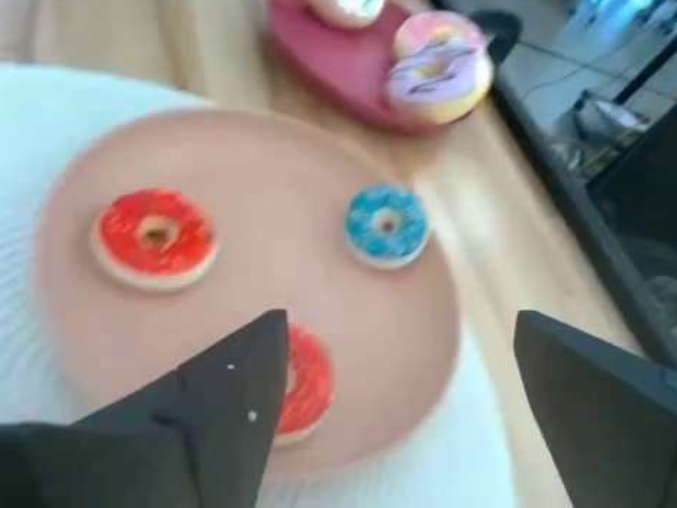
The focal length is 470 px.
width of the blue donut - 4.4 centimetres.
